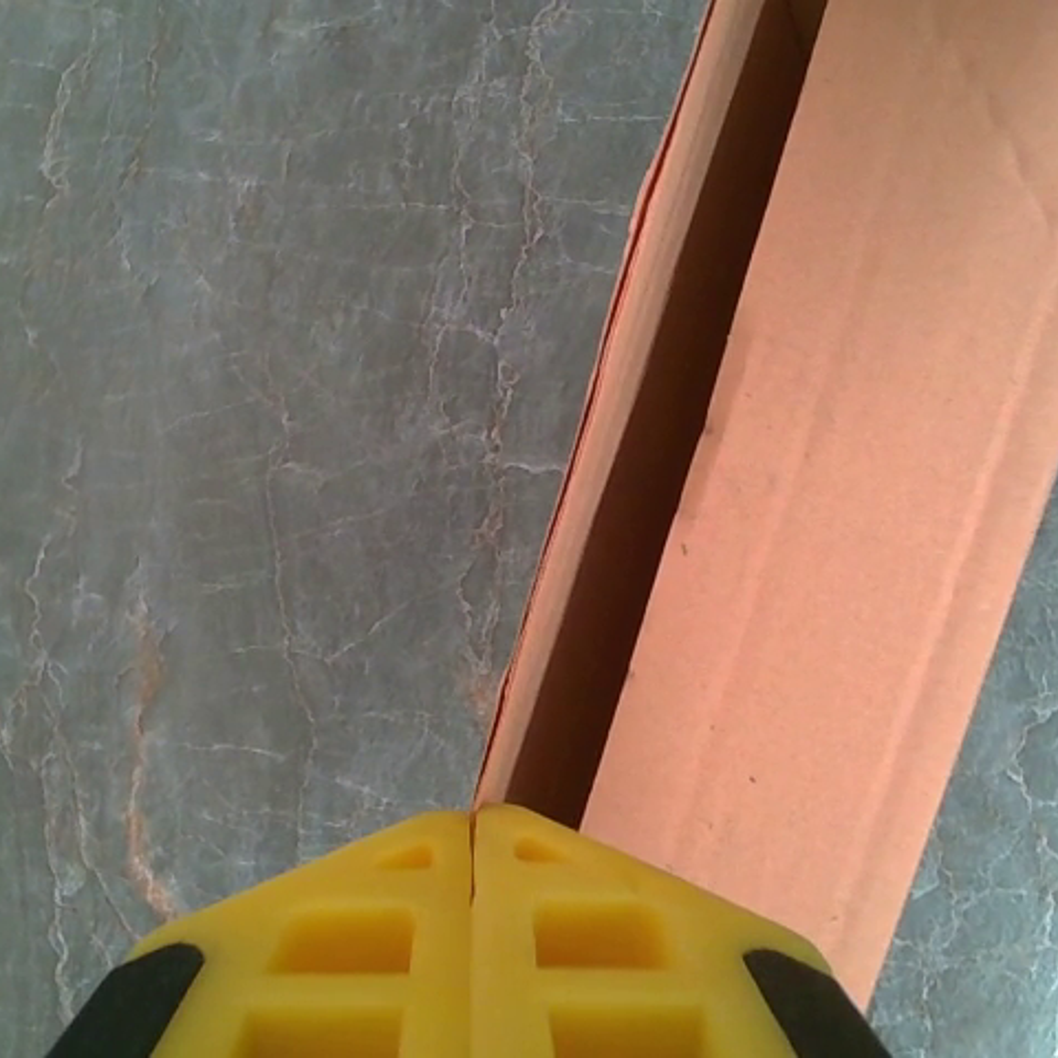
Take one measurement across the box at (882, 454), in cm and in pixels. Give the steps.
Physical size ≈ 5.4 cm
Endpoints: (600, 354), (1042, 511)
Apparent size = √((1042 − 600)² + (511 − 354)²) = 469 px
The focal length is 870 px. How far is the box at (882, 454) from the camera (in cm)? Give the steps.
Depth = focal length × physical size ÷ apparent size = 870 × 5.4 ÷ 469 = 10.0 cm
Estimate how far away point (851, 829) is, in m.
0.10
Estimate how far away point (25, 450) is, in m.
0.26
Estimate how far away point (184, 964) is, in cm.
6.2
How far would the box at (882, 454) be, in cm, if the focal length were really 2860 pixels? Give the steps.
Depth = focal length × physical size ÷ apparent size = 2860 × 5.4 ÷ 469 = 32.9 cm
